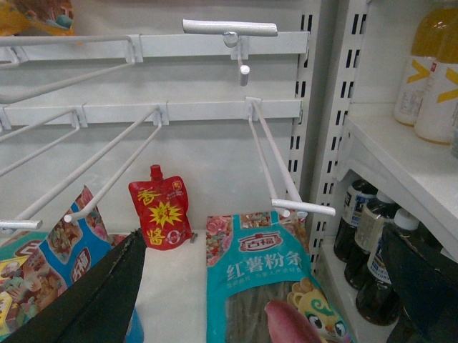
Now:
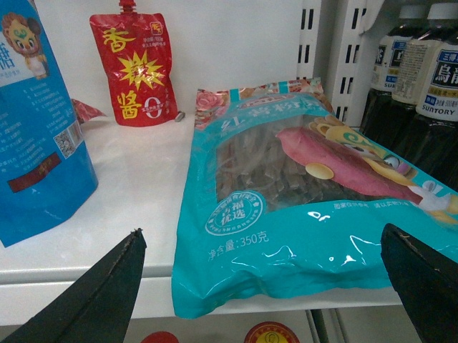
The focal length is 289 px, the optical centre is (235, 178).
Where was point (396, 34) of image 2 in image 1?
[358, 190]
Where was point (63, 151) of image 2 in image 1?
hidden
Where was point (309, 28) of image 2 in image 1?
[294, 171]
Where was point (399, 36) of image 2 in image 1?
[360, 192]
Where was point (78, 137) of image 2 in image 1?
hidden
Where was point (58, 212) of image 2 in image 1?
out of view
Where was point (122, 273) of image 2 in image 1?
on the gripper
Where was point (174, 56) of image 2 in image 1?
[189, 193]
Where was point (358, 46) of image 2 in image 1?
[332, 183]
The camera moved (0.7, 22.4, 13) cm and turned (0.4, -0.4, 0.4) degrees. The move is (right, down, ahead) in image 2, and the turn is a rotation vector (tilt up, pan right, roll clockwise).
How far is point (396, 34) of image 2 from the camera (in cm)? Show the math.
Match in image 1: (358, 190)
Lens distortion: small
Without the rotation = (358, 190) rotated by (-0.4, 0.4, -0.4) degrees = (361, 191)
Disparity in y = 191 − 34 = 157 px
Pixels from centre = 191 − 178 = 13 px
Depth = (focal length × move down − pixels from centre × move ahead) ÷ disparity = (289 × 22.4 − 13 × 13) ÷ 157 = (6473.6 − 169) ÷ 157 = 6304.6 ÷ 157 = 40.2 cm
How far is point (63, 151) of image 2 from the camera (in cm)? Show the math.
Match in image 1: hidden, so can't triangulate
Depth ≈ 24.0 cm
